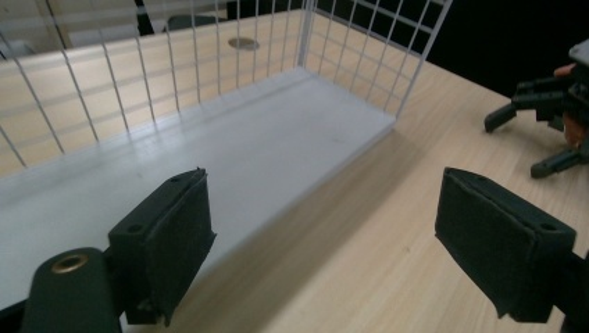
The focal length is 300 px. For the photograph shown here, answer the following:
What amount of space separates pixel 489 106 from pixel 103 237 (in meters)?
0.519

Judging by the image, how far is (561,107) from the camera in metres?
0.349

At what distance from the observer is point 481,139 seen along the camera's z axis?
38.7 centimetres

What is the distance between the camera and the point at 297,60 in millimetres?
443

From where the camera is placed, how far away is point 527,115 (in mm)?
452

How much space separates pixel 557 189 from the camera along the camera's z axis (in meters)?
0.332

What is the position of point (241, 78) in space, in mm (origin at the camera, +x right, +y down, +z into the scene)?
(-73, -120, 409)

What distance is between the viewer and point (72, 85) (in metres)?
0.345

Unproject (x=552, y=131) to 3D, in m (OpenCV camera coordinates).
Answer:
(0.370, -0.051, 0.429)

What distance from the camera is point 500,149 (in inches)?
14.78

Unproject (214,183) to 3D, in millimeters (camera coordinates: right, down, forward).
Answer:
(-70, 15, 262)

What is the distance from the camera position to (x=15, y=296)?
0.180 metres

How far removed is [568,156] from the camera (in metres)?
0.318
